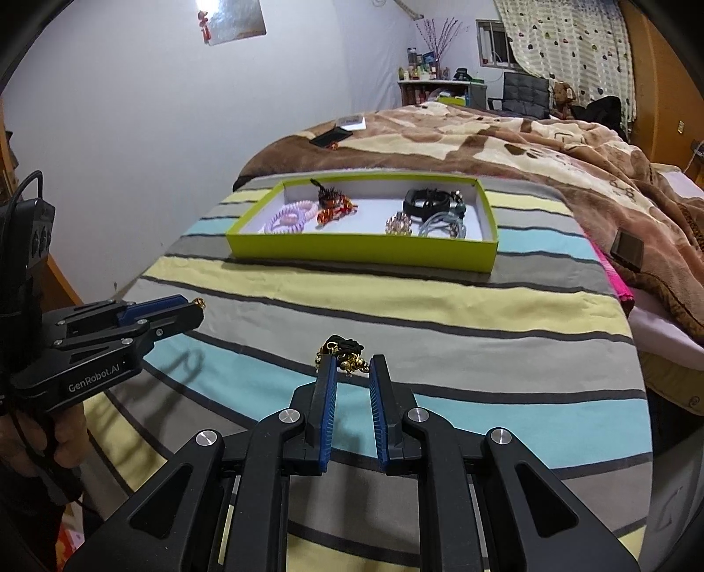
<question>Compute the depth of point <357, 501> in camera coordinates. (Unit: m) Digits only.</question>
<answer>0.111</answer>
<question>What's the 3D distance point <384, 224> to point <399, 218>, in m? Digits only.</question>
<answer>0.018</answer>
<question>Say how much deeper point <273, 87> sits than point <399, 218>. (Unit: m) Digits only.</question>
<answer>0.988</answer>
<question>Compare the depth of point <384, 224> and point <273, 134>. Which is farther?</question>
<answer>point <273, 134></answer>
